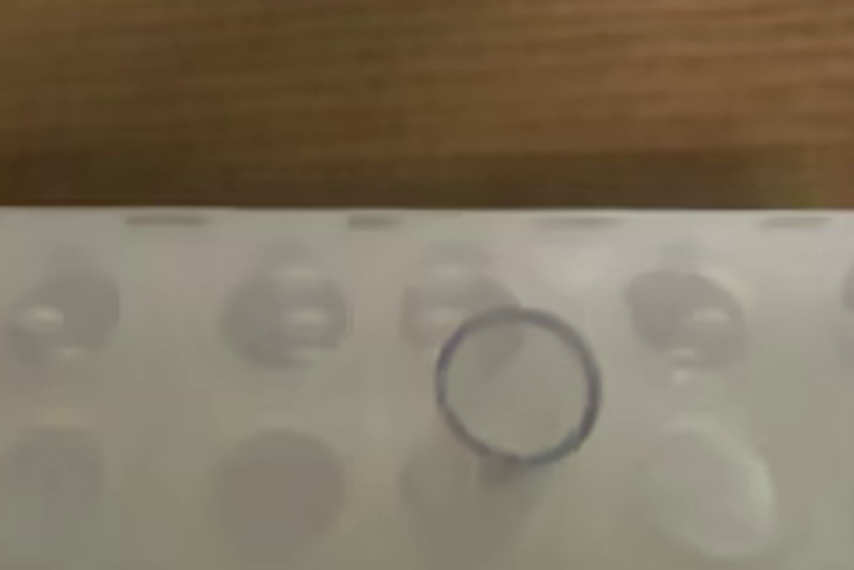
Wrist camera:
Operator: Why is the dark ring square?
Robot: It isn't square; it's round.
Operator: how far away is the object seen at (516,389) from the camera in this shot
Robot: About 0.158 m
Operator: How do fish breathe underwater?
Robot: Most fish use gills to take in oxygen from the water.
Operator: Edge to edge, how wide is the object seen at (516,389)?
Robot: About 0.019 m
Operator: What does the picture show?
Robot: A blurry view of a pale, whitish object with rows of round spots and a thin dark ring over it, next to a brown wood-grain surface.
